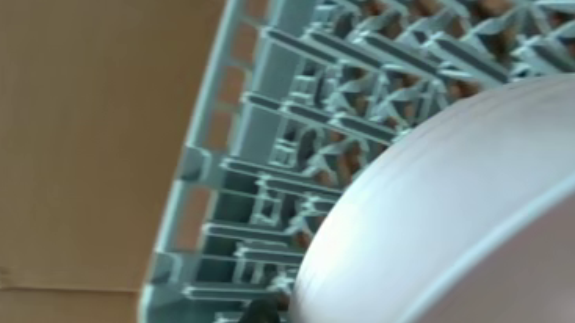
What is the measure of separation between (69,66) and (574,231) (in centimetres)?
53.2

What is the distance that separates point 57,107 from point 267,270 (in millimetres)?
292

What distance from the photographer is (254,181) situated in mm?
470

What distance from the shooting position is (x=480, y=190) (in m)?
0.066

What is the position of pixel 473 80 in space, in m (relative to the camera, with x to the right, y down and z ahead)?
(0.119, -0.052, 0.325)

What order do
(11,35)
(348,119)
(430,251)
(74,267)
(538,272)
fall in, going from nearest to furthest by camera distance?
1. (430,251)
2. (538,272)
3. (348,119)
4. (11,35)
5. (74,267)

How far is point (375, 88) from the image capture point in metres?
0.395

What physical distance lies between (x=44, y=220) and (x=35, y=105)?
0.129 metres

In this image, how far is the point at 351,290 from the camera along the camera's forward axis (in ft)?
0.241

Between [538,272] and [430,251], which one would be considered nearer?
[430,251]

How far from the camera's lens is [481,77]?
309mm

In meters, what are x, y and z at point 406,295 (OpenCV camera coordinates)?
(0.015, 0.016, 0.063)

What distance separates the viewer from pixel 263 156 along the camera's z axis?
0.468m

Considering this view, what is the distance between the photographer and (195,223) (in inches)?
17.80

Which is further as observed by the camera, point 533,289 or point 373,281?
point 533,289

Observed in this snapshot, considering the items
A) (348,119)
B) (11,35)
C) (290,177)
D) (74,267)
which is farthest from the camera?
(74,267)

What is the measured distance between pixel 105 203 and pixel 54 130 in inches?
4.14

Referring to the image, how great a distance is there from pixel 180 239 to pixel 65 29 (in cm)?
26.2

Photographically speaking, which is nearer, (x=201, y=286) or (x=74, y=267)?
(x=201, y=286)

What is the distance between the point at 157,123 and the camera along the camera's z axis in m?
0.611

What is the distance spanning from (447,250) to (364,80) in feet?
1.146

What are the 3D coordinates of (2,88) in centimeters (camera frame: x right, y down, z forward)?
(-28.8, -7.4, 50.5)

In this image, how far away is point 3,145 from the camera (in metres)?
0.520
